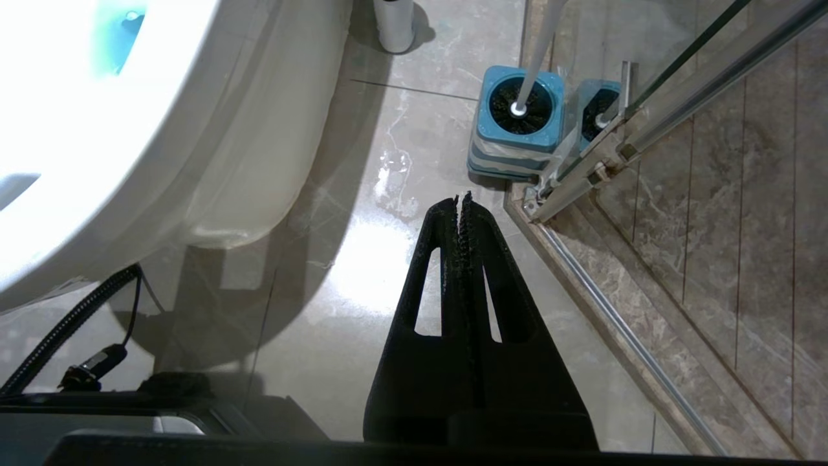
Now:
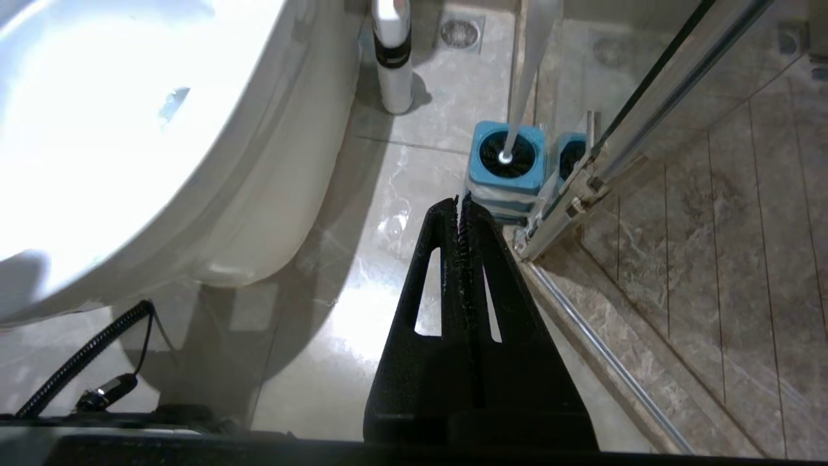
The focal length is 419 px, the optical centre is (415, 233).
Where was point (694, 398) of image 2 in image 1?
[704, 365]
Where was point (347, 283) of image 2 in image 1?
[344, 242]
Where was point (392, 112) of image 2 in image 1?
[390, 52]
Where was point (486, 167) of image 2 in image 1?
[496, 121]
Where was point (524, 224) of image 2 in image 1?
[535, 181]
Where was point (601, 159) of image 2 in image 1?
[636, 122]
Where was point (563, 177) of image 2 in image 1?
[585, 136]
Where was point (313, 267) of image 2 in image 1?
[307, 226]
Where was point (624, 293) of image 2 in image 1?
[639, 255]
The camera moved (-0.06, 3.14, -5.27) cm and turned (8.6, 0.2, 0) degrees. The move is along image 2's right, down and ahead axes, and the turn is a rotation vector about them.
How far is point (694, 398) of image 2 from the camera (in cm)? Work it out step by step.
In image 1: (704, 365)
Lens distortion: small
With the camera's turn undone = (704, 365) rotated by (-8.6, -0.2, 0) degrees = (720, 438)
Shift in y = 438 - 398 = 40 px
Pixels from centre = 438 - 233 = 205 px
Depth = (focal length × move down - pixels from centre × move ahead) / shift = (419 × 3.14 - 205 × (-5.27)) / 40 = (1315.66 - (-1080.35)) / 40 = 2396.01 / 40 = 59.9 cm
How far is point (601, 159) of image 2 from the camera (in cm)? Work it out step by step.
In image 1: (636, 122)
Lens distortion: small
With the camera's turn undone = (636, 122) rotated by (-8.6, -0.2, 0) degrees = (628, 187)
Shift in y = 187 - 159 = 28 px
Pixels from centre = 187 - 233 = -46 px
Depth = (focal length × move down - pixels from centre × move ahead) / shift = (419 × 3.14 - (-46) × (-5.27)) / 28 = (1315.66 - 242.42) / 28 = 1073.24 / 28 = 38.3 cm
